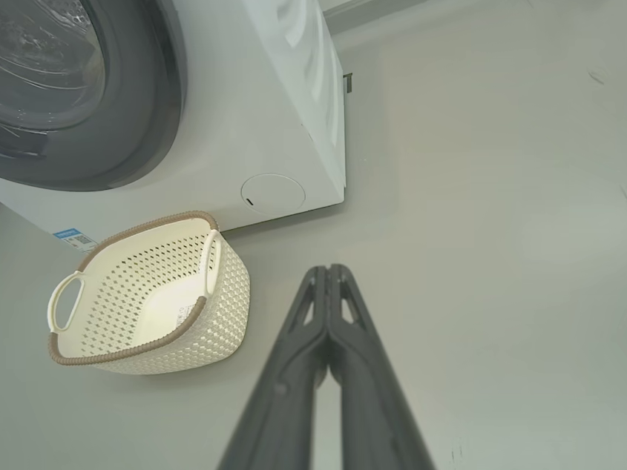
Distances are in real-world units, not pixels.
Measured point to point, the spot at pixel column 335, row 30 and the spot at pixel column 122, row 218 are 762 mm apart.
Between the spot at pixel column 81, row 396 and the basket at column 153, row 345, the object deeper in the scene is the spot at pixel column 81, row 396.
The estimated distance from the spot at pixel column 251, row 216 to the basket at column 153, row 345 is 281 mm.
